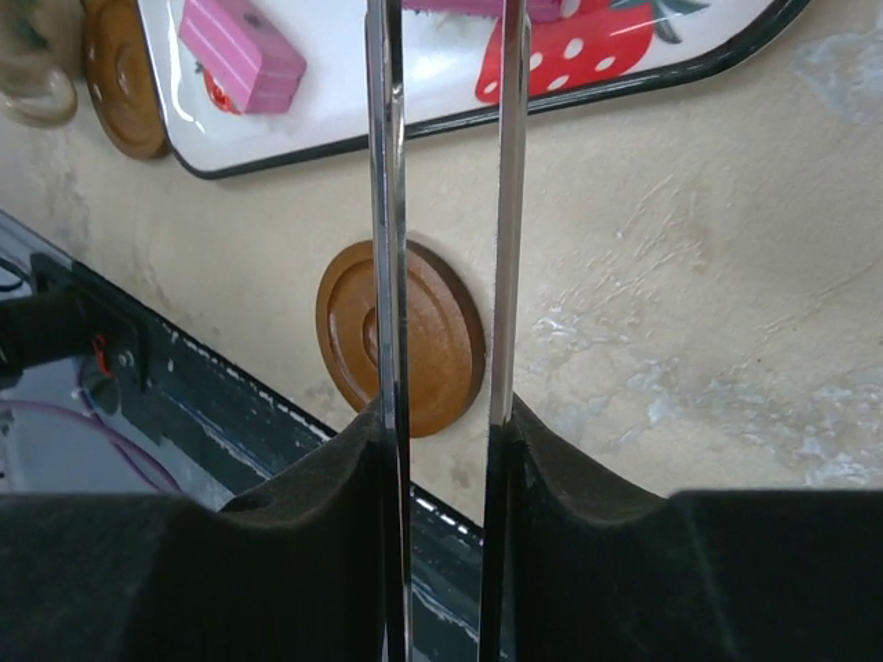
Could the gripper sweep through the whole left half of the photo and hit the tan mug at (37, 28)?
yes
Should a person facing the camera turn right to look at the white strawberry-print tray at (609, 48)?
no
Pulling the tan mug at (37, 28) to centre it in the picture: is the trailing edge its right or left side?
left
Does the white strawberry-print tray at (609, 48) come before or after the image centre in a right-to-left scan?
before
